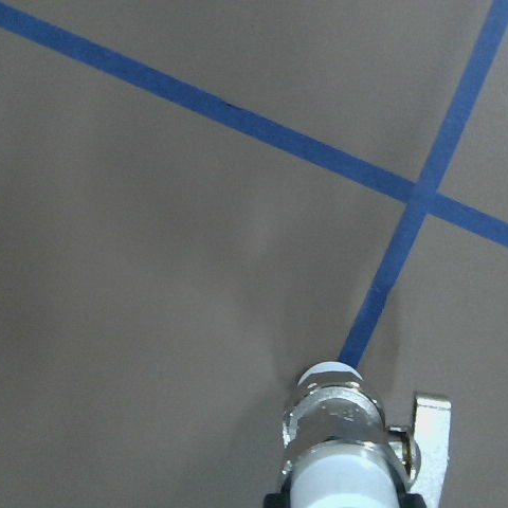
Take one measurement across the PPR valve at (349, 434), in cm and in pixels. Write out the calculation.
True span ≈ 6.2 cm
Edge pixels: (283, 434), (448, 434)
Apparent span = 448 - 283 = 165 px
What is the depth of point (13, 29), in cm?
21.7
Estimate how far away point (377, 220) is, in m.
0.225
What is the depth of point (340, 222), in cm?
22.5
